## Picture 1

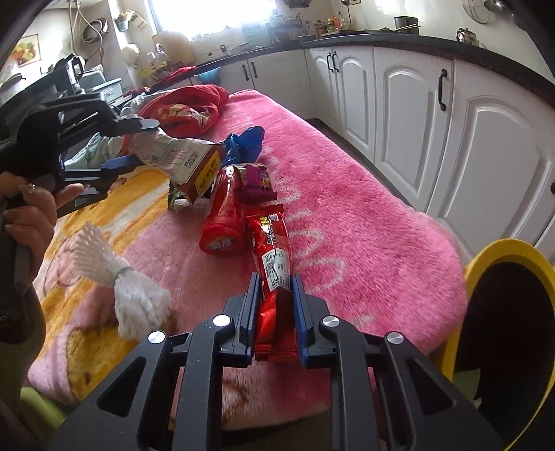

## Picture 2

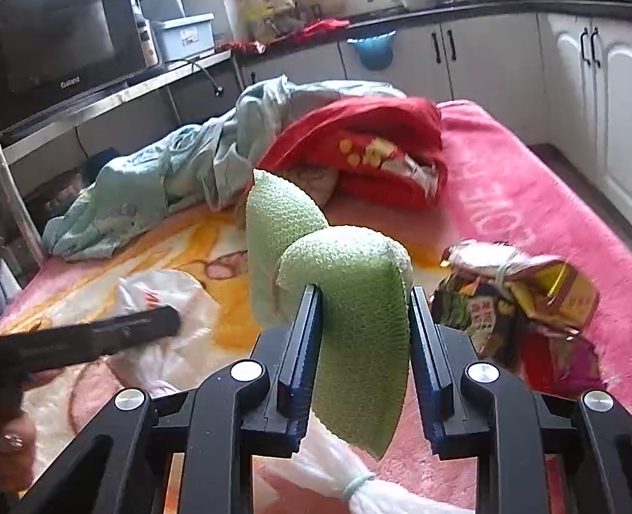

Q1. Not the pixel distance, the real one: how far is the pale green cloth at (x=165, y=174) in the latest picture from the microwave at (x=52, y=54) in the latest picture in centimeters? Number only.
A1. 40.1

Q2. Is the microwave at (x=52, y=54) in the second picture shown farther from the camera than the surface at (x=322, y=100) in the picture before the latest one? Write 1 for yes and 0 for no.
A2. 0

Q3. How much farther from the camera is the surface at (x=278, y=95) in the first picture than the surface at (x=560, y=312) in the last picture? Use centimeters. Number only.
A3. 121.4

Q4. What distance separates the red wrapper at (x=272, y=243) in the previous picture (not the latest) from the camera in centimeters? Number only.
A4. 13.2

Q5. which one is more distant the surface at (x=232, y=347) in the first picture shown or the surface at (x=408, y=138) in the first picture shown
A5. surface at (x=408, y=138) in the first picture shown

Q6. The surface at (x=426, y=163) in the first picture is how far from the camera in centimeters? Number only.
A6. 57.7

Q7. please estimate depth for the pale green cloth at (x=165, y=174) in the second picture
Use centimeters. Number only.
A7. 58.3

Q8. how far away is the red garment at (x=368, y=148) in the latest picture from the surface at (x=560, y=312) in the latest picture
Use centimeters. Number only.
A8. 27.9

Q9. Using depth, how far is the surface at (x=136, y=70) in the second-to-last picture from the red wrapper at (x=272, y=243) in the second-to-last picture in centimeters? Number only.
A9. 219.5

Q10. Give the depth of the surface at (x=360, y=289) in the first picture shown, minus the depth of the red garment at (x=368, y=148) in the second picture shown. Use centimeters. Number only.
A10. -27.2

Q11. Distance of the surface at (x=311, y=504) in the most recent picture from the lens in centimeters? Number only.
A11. 19.2

